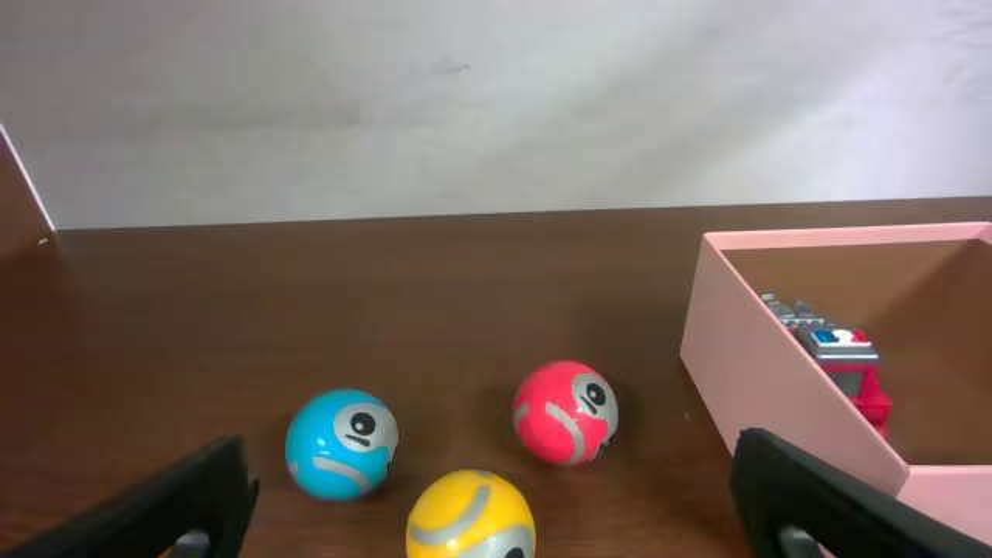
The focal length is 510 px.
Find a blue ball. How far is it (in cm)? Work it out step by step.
Position in the image: (343, 439)
Endpoints: (322, 499), (358, 391)
Size in pixels = √((358 - 322)² + (499 - 391)²) = 114 px
Actual size ≈ 5.6 cm
Depth = focal length × actual size / size in pixels = 510 × 5.6 / 114 = 25.1 cm
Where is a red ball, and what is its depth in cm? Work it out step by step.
Position in the image: (566, 413)
Endpoints: (513, 413), (617, 413)
Size in pixels = 617 - 513 = 104 px
Actual size ≈ 5.7 cm
Depth = focal length × actual size / size in pixels = 510 × 5.7 / 104 = 28.0 cm
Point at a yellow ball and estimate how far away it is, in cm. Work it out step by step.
Position in the image: (470, 521)
Endpoints: (409, 514), (530, 514)
Size in pixels = 530 - 409 = 121 px
Actual size ≈ 5.3 cm
Depth = focal length × actual size / size in pixels = 510 × 5.3 / 121 = 22.3 cm
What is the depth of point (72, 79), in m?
0.541
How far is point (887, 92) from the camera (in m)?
0.556
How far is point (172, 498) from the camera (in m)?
0.072
